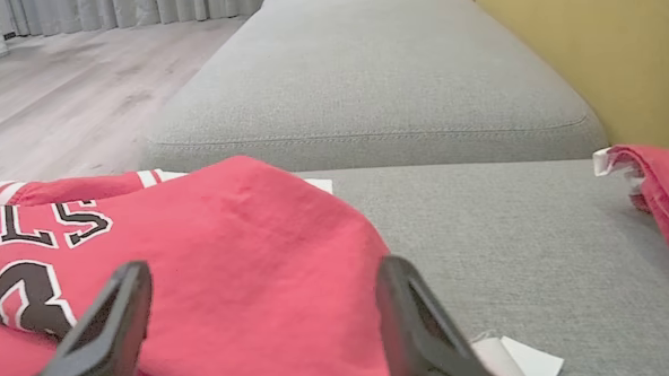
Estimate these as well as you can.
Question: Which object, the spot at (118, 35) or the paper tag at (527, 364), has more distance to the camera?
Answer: Comparing the paper tag at (527, 364) and the spot at (118, 35), the more distant object is the spot at (118, 35).

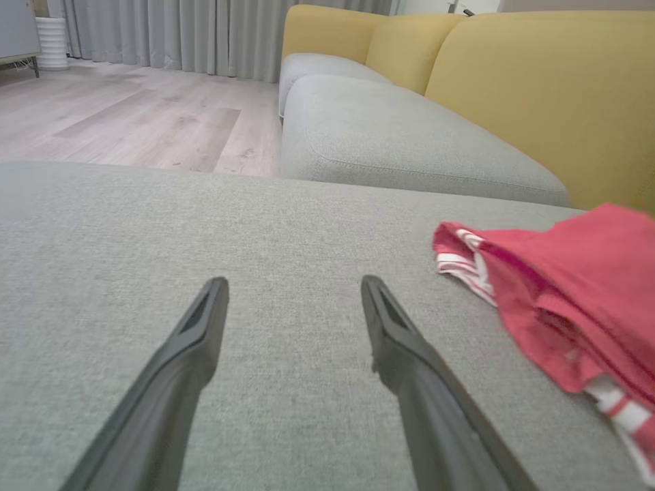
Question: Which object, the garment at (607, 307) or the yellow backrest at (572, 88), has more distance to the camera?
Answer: Comparing the yellow backrest at (572, 88) and the garment at (607, 307), the more distant object is the yellow backrest.

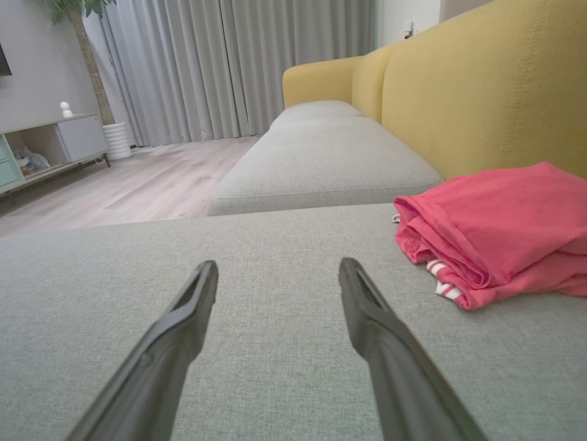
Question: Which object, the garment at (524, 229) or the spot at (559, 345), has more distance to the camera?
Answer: Comparing the spot at (559, 345) and the garment at (524, 229), the more distant object is the garment at (524, 229).

